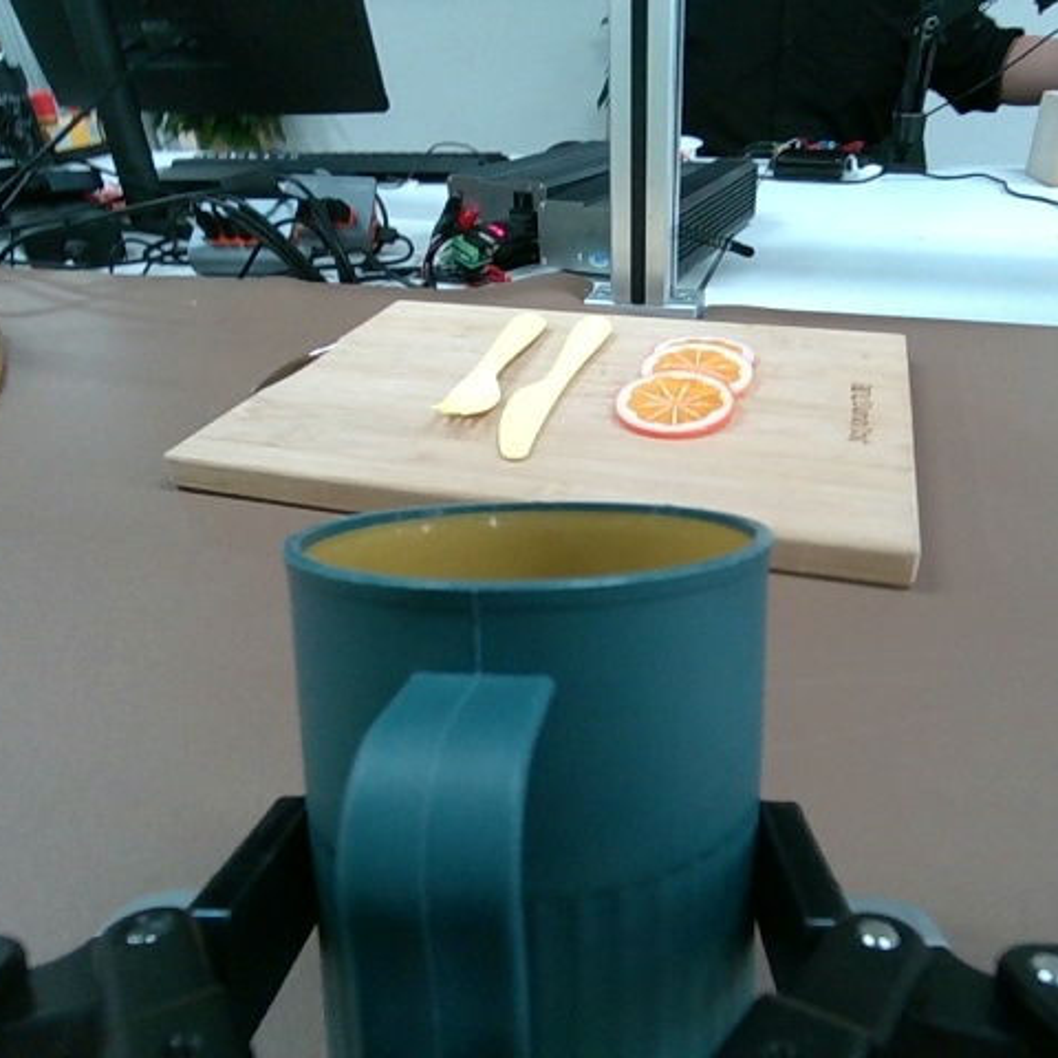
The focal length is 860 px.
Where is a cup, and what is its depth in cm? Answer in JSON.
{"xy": [543, 660], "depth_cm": 10.3}
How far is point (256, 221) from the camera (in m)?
0.707
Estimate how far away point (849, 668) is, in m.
0.279
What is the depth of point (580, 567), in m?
0.161
